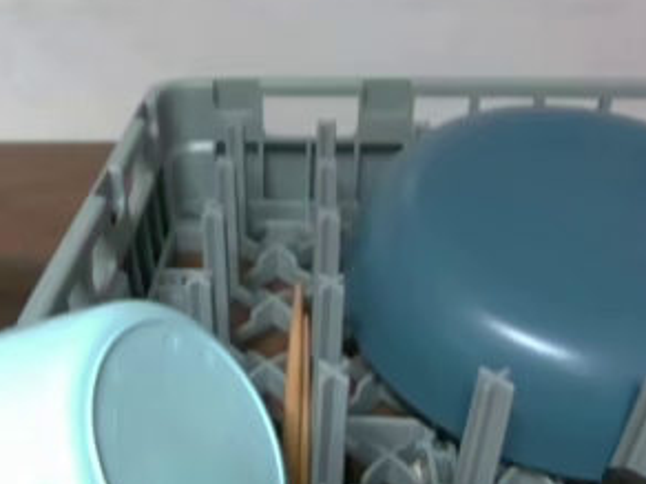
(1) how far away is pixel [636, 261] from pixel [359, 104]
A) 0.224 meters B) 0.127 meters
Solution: A)
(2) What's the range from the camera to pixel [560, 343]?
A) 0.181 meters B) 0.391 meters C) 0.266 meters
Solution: C)
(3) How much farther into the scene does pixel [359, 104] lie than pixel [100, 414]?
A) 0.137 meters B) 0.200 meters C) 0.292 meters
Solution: C)
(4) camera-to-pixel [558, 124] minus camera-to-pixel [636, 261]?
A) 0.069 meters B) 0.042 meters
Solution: A)
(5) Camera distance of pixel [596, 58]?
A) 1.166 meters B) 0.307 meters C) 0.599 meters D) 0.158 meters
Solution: C)
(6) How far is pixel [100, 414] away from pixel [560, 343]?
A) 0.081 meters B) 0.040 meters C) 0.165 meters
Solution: C)
